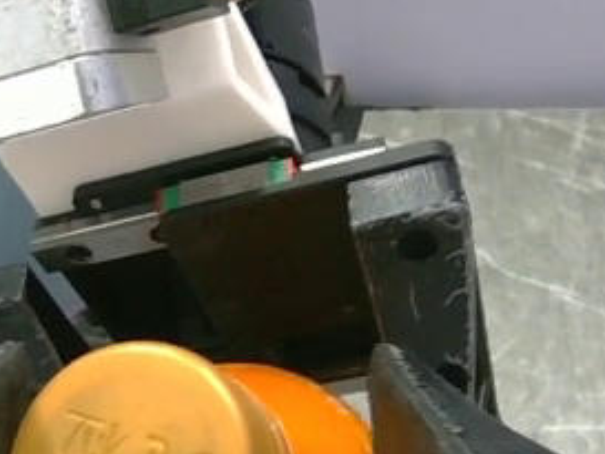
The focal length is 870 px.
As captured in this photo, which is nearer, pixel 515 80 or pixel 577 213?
pixel 577 213

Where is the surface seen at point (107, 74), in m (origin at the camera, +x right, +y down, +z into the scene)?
(-0.030, -0.024, 0.134)

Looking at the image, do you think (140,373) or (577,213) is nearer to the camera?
(140,373)

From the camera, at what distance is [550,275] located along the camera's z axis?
629 mm

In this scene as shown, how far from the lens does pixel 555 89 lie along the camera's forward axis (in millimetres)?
763

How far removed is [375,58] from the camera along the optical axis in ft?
2.552

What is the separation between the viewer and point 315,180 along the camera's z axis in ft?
0.560

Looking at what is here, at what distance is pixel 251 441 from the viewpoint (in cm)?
12.1

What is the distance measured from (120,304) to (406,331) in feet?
0.236

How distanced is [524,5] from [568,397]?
31.7cm

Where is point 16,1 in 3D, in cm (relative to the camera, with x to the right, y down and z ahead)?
(-4.3, -3.4, 13.0)

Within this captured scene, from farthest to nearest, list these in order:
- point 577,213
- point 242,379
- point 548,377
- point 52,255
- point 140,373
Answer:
point 577,213
point 548,377
point 52,255
point 242,379
point 140,373

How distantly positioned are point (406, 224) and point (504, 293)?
0.483 m

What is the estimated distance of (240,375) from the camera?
167 millimetres

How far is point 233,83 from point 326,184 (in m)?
0.027

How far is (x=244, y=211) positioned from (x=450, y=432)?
0.274 ft

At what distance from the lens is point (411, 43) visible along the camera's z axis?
757 millimetres

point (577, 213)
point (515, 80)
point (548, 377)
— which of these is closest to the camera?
point (548, 377)

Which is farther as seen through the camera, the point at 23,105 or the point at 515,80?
the point at 515,80

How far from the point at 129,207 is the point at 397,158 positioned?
58mm

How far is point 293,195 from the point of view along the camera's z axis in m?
0.173

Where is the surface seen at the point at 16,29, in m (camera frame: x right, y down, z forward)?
(-0.044, -0.030, 0.131)

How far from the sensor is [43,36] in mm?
131
